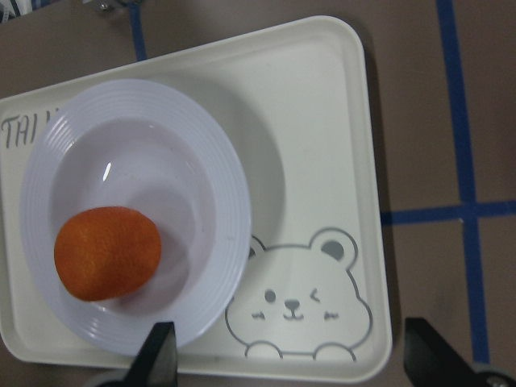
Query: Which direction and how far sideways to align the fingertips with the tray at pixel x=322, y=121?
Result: Something like 0.035 meters right.
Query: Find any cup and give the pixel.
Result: I don't see any cup in this image.
